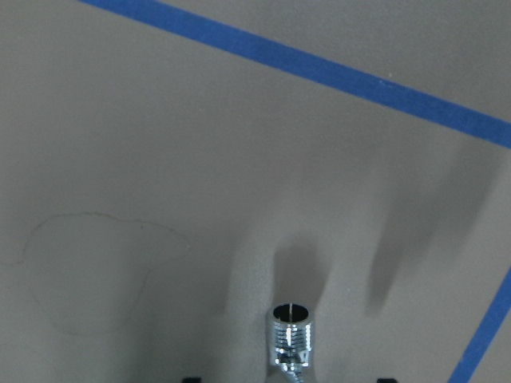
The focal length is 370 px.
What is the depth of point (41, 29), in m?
0.16
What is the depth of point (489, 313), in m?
0.18
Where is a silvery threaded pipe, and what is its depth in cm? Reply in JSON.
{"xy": [290, 321], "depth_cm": 14.8}
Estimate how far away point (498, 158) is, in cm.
16.2
